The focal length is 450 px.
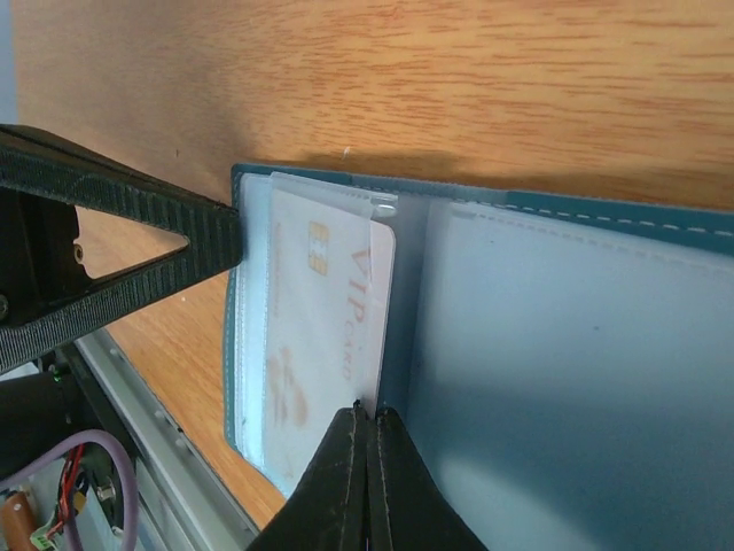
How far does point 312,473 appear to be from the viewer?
0.066 metres

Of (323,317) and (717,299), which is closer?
(717,299)

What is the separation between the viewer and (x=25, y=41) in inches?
14.69

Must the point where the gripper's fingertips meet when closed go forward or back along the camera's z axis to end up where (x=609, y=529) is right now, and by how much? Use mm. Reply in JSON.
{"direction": "back", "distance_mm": 22}

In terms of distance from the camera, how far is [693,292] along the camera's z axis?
62 millimetres

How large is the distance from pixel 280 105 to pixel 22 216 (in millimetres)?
78

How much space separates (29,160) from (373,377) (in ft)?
0.318

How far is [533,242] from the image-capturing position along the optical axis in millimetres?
78

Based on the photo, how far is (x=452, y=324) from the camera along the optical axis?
3.63 inches

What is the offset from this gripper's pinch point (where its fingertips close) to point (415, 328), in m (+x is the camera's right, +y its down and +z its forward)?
(0.011, -0.021, 0.005)

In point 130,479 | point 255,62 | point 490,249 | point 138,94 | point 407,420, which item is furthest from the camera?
point 130,479

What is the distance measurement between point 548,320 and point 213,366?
143 mm

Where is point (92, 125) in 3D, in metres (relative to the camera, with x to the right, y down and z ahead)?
(-0.162, -0.087, 0.267)

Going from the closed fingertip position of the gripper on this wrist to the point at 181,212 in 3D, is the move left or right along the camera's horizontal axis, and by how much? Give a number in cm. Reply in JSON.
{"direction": "left", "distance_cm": 5.1}

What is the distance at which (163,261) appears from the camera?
127 mm

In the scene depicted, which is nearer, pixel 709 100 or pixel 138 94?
pixel 709 100

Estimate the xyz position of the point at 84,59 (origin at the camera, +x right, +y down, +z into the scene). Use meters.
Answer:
(-0.165, -0.126, 0.264)

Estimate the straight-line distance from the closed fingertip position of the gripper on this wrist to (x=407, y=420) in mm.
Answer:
14

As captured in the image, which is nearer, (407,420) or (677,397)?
(677,397)

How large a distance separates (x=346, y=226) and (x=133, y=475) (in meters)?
0.241

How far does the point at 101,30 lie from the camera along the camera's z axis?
23.8cm

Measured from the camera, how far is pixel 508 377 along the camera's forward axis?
84 mm

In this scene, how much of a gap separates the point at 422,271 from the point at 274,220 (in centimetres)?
5.3

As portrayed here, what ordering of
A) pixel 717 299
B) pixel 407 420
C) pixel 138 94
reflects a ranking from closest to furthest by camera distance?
pixel 717 299, pixel 407 420, pixel 138 94

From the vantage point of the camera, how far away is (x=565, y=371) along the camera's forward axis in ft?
0.249

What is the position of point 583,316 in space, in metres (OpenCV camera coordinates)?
(0.036, 0.007, 0.073)

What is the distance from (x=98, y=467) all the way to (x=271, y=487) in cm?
19.7
